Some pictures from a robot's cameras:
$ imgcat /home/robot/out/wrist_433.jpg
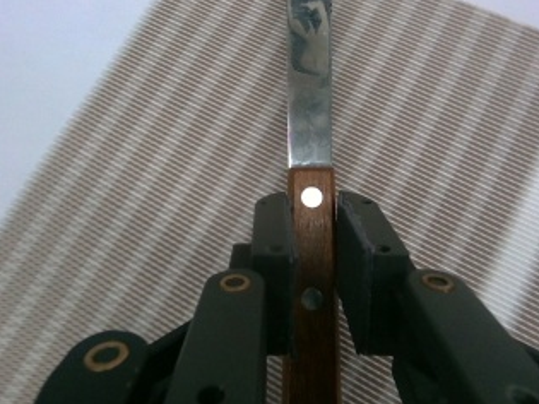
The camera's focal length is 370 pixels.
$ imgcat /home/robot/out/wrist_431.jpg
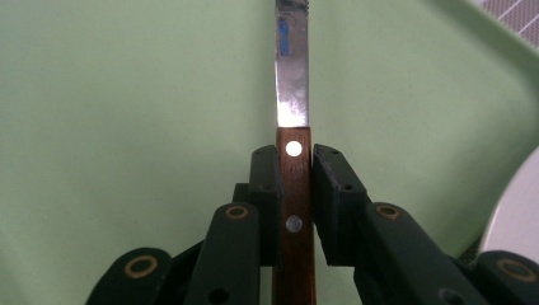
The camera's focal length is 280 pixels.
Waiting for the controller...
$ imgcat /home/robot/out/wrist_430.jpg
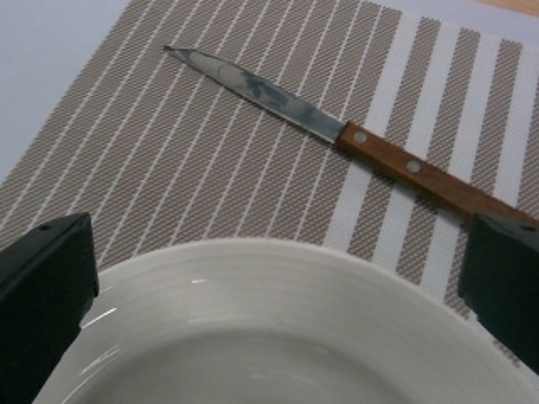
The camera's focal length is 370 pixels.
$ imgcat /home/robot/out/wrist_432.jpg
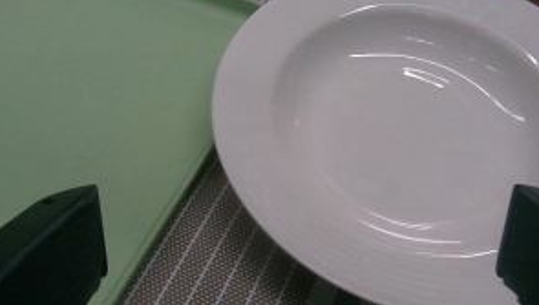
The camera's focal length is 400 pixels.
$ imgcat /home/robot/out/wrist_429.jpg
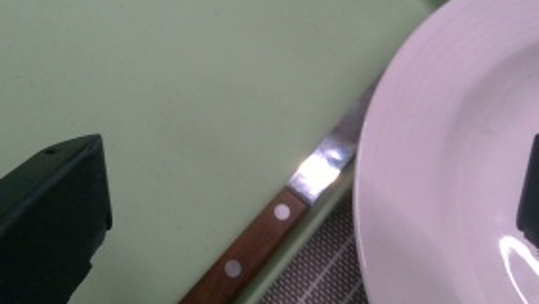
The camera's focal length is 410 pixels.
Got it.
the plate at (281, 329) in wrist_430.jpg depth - 0.126 m.
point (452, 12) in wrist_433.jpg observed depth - 0.138 m.
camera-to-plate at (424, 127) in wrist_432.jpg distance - 0.230 m.
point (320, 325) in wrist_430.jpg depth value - 0.127 m.
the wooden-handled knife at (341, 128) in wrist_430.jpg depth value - 0.189 m.
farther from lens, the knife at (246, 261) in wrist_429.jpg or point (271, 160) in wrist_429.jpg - Point (271, 160) in wrist_429.jpg.
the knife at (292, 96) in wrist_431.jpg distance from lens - 0.099 m.
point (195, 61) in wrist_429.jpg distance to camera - 0.194 m.
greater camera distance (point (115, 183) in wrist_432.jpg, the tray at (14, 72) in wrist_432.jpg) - The tray at (14, 72) in wrist_432.jpg.
